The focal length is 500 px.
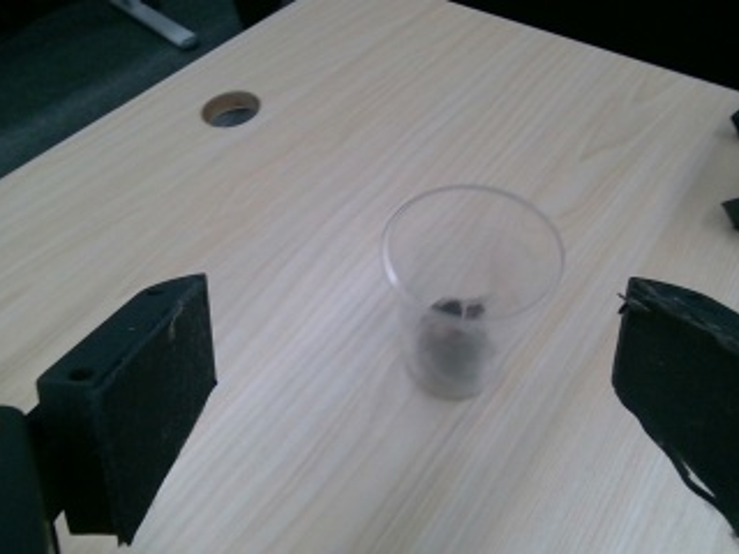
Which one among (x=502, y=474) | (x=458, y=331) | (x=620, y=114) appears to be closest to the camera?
(x=458, y=331)

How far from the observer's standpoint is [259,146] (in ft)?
1.27

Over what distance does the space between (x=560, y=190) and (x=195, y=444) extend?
27.8 cm

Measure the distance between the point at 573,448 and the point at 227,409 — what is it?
0.18 m

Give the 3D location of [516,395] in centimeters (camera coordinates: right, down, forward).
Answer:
(7.6, 6.2, 26.0)

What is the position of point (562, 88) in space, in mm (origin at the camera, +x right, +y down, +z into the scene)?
(159, -155, 412)

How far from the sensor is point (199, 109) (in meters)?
0.42

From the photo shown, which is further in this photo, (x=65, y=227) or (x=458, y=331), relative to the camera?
(x=65, y=227)

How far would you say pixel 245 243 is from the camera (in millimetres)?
331

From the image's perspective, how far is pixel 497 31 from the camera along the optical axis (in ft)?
1.54

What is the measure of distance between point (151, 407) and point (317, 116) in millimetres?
365

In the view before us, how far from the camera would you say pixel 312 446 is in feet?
0.82

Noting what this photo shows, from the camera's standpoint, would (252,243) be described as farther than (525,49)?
No

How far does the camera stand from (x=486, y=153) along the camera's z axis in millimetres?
370

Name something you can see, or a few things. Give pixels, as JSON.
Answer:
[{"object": "clear plastic cup", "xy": [472, 289]}]

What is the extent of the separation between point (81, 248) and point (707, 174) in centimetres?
43.4

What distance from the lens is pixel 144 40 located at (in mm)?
1751

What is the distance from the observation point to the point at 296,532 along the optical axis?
22.7 centimetres
